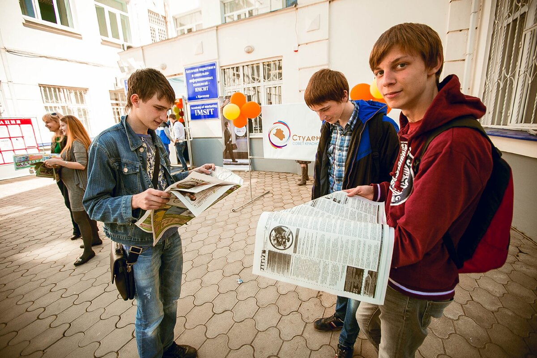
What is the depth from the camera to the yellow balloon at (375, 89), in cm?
337.8
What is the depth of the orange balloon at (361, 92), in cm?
362.5
